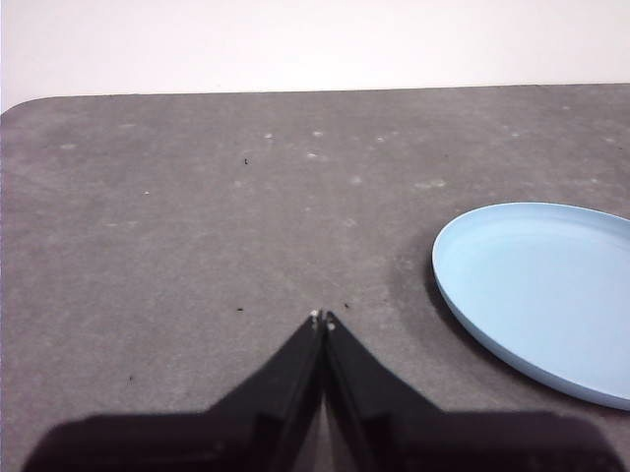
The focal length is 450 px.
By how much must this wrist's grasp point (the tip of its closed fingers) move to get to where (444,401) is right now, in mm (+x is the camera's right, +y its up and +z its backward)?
(67, -64, -114)

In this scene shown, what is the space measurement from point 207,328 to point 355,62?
0.58 meters

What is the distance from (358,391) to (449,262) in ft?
0.85

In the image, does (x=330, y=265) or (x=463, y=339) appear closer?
(x=463, y=339)

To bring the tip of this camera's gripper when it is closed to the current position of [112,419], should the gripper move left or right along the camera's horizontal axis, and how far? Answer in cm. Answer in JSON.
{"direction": "left", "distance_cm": 2.7}

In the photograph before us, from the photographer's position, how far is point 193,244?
0.37 metres

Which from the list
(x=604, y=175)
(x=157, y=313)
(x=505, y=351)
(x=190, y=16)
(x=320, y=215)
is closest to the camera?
(x=505, y=351)

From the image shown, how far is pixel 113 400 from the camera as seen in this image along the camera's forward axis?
24.3cm

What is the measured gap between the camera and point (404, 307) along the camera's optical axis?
0.31 meters

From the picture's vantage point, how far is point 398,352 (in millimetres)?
275

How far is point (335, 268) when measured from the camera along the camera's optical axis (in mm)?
345

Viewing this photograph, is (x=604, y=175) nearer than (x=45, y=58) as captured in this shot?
Yes

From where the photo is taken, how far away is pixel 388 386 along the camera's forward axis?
0.285ft

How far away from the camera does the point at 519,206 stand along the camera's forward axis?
379 millimetres

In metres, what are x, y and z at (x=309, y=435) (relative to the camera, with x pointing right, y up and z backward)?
(-0.003, -0.045, -0.103)

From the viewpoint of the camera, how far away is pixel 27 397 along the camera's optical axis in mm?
243

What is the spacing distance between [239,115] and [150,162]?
0.601 ft

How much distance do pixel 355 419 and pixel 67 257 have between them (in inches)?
13.47

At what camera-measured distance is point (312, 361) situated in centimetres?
10.2

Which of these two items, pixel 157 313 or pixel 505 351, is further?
pixel 157 313

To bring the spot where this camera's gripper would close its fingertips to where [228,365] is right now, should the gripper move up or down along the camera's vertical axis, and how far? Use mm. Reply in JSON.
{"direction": "down", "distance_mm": 49}

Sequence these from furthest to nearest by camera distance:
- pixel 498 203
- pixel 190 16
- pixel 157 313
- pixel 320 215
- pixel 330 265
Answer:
1. pixel 190 16
2. pixel 498 203
3. pixel 320 215
4. pixel 330 265
5. pixel 157 313

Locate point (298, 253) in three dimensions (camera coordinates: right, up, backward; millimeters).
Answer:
(-19, -13, -362)

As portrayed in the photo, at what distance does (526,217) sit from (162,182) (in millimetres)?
349

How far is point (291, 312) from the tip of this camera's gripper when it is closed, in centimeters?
17.3

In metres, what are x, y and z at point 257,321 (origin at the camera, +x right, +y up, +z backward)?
(-0.043, -0.056, -0.296)

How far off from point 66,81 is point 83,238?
44.9cm
